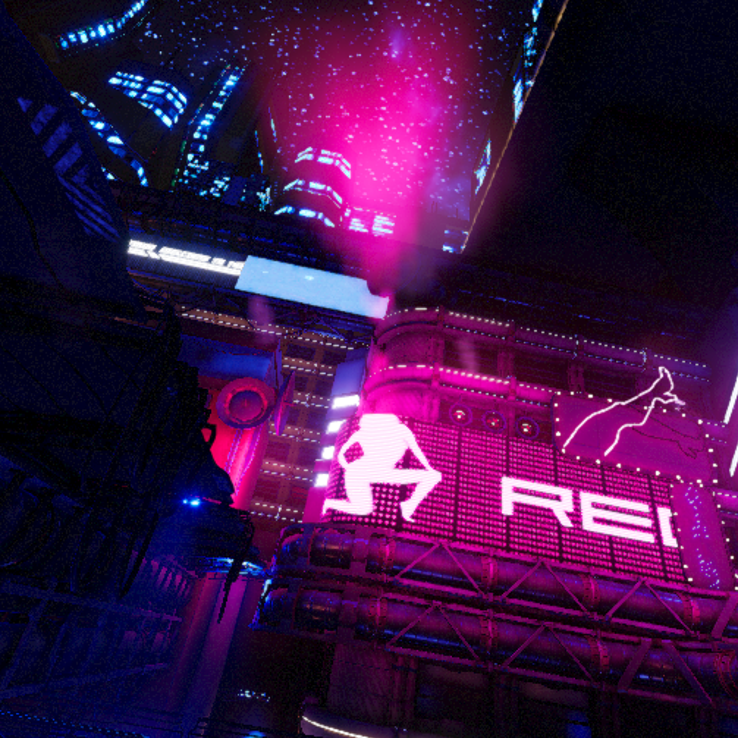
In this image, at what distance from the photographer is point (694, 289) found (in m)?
45.8

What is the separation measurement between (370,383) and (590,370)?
15.7 m

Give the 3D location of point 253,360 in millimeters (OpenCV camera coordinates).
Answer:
(-9468, -864, 38833)

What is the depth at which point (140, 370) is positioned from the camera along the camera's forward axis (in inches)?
263

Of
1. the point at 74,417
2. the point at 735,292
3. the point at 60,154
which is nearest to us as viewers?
the point at 60,154

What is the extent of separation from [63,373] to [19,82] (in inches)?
205

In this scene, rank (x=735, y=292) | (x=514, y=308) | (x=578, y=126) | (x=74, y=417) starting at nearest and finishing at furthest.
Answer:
1. (x=74, y=417)
2. (x=735, y=292)
3. (x=514, y=308)
4. (x=578, y=126)

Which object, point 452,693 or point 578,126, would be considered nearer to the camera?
point 452,693

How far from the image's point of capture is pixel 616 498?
26.7 metres

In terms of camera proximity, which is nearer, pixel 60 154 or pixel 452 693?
pixel 60 154

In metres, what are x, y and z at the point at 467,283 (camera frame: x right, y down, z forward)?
(9.13, -7.99, 42.74)

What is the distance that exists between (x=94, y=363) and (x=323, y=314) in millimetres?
34286

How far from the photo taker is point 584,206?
5877 cm

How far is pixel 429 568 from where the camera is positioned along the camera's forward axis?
22.6m

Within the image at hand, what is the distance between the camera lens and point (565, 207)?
2340 inches

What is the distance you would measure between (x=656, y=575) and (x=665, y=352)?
2461 cm

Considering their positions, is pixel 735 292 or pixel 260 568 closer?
pixel 260 568

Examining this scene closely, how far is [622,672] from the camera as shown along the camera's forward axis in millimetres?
21203

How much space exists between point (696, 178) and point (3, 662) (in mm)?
57186

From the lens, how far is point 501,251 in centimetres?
6842

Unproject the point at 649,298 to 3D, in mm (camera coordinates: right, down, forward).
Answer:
(25932, -6624, 42410)

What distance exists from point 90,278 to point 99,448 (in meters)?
5.73

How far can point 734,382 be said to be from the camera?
31.4 m
